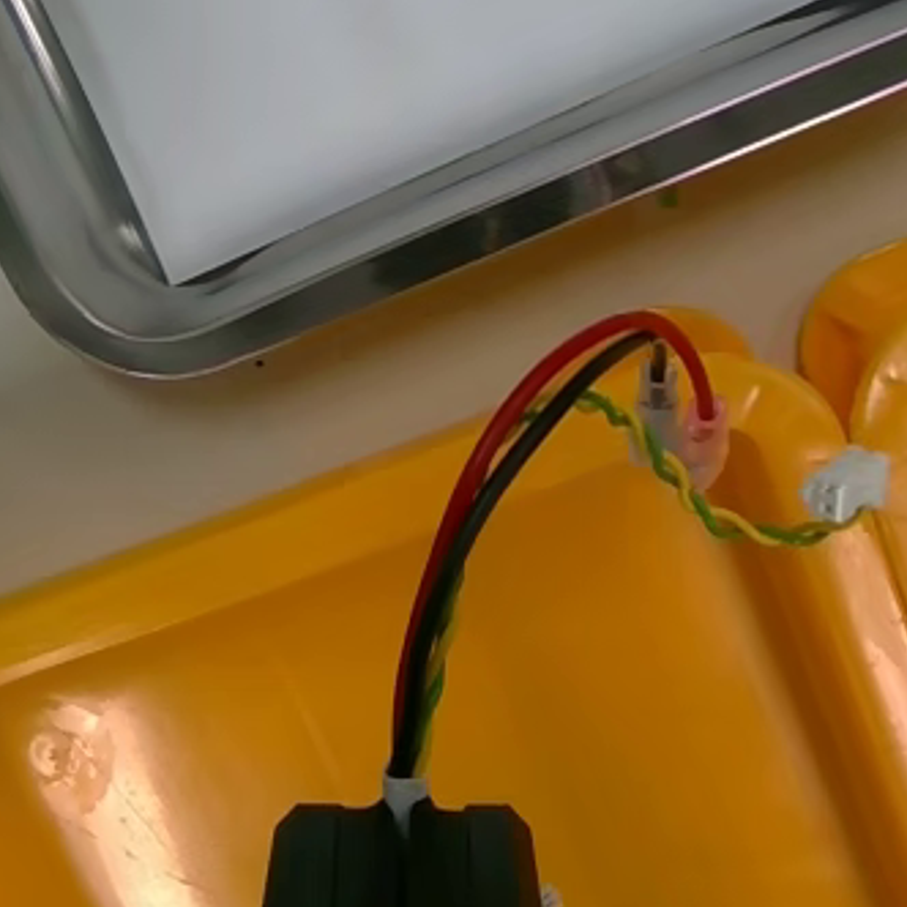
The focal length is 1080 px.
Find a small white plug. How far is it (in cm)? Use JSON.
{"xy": [856, 482], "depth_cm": 19.5}
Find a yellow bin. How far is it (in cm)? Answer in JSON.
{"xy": [36, 889], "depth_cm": 32.7}
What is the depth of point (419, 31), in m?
0.252
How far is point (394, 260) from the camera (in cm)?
23.8
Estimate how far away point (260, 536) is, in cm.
22.0
